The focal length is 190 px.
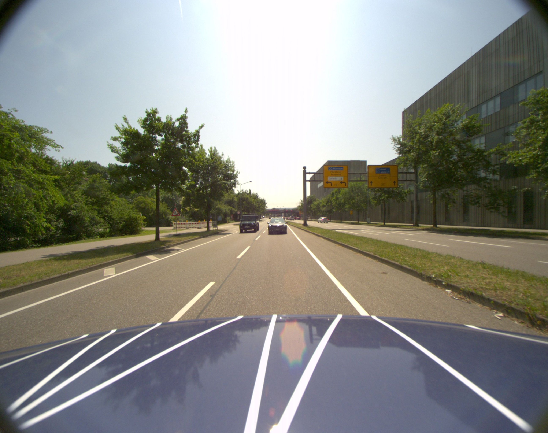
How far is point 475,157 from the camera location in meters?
17.8

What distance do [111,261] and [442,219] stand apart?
38.3 m

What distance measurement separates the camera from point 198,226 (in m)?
35.8

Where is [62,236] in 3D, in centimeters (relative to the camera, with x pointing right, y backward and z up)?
(-1619, -1469, -139)

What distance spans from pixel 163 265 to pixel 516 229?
30873 mm

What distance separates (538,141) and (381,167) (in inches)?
490

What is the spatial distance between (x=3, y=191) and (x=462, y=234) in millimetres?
32758

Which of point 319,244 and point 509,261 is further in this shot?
point 319,244

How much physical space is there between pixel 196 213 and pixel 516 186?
180 feet

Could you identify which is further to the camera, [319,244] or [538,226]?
[538,226]

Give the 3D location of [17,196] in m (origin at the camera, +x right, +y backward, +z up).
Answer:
(-14.94, -11.15, 1.29)

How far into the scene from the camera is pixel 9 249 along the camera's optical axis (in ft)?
36.5

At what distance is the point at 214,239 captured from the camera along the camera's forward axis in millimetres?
15625

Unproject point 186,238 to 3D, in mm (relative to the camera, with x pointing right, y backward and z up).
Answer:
(-7020, -15176, -1565)

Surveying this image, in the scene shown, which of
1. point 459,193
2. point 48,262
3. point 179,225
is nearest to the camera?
point 48,262

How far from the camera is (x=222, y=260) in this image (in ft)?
25.2

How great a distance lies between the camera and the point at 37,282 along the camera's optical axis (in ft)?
16.5

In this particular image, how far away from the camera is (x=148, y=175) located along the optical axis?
10476 millimetres

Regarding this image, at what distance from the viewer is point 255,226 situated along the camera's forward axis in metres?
20.2

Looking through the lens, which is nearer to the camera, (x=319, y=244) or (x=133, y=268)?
(x=133, y=268)

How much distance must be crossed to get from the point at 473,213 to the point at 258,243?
2918cm

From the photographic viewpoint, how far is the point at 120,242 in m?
13.2

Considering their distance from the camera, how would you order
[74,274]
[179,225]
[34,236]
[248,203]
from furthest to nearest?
1. [248,203]
2. [179,225]
3. [34,236]
4. [74,274]
